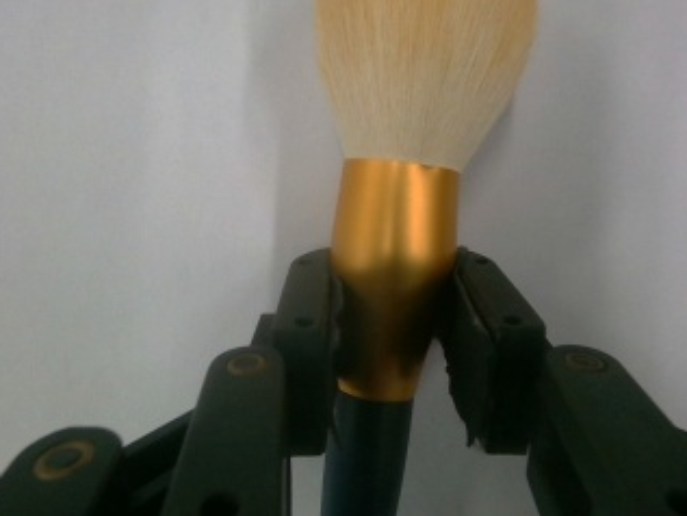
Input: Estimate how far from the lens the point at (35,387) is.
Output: I'd estimate 10.7 centimetres.
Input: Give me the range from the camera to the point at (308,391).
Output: Its depth is about 6.8 centimetres.
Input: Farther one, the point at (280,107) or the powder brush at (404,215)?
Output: the point at (280,107)
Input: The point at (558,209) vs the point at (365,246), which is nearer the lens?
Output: The point at (365,246) is closer to the camera.
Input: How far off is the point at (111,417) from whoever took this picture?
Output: 10.9 centimetres from the camera.
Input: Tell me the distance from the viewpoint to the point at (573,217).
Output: 11.4 centimetres or so.
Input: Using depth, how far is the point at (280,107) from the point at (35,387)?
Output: Somewhere around 8.6 centimetres.
